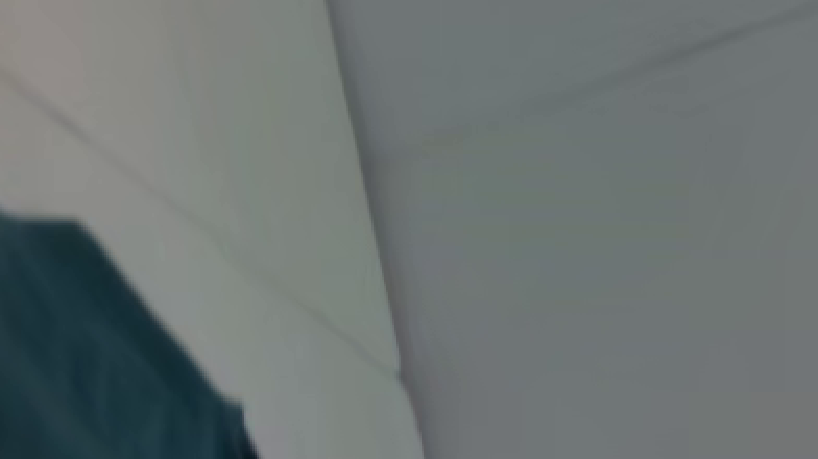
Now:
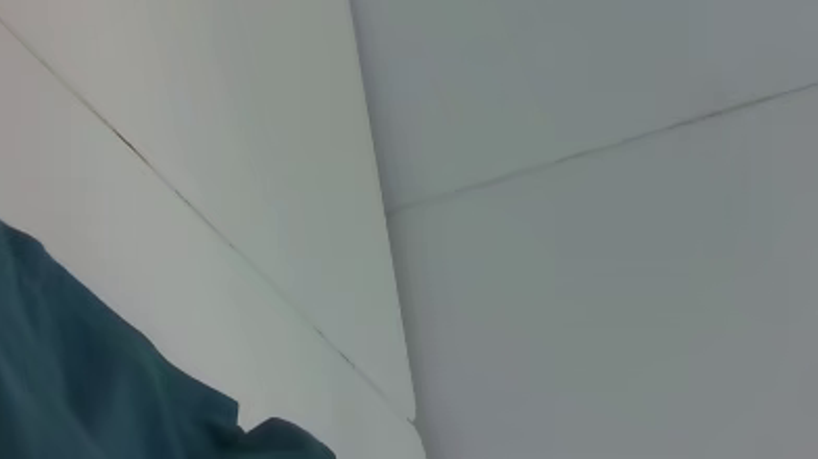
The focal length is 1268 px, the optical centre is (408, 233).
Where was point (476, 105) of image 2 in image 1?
[449, 54]
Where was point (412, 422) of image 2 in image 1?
[400, 375]
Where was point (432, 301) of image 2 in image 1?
[415, 254]
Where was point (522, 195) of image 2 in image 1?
[499, 142]
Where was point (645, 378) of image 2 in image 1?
[628, 319]
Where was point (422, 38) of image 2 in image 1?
out of view
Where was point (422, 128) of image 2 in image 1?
[396, 80]
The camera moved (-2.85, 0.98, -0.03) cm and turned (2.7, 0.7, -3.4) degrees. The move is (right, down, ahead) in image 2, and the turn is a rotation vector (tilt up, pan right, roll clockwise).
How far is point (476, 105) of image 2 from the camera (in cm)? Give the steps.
Same point in image 1: (449, 54)
Lens distortion: small
Without the rotation = (449, 54) rotated by (-2.7, -0.7, 3.4) degrees = (442, 117)
Disparity in x = 442 − 476 = -34 px
Pixels from centre = 442 − 408 = 34 px
Depth = (focal length × move right − pixels from centre × move ahead) / disparity = (1268 × (-2.85) − 34 × (-0.03)) / (-34) = (-3613.8 − (-1.02)) / (-34) = -3612.78 / (-34) = 106.3 cm
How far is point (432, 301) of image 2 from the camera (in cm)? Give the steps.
Same point in image 1: (415, 254)
Lens distortion: small
Without the rotation = (415, 254) rotated by (-2.7, -0.7, 3.4) degrees = (396, 314)
Disparity in x = 396 − 432 = -36 px
Pixels from centre = 396 − 408 = -12 px
Depth = (focal length × move right − pixels from centre × move ahead) / disparity = (1268 × (-2.85) − (-12) × (-0.03)) / (-36) = (-3613.8 − 0.36) / (-36) = -3614.16 / (-36) = 100.4 cm
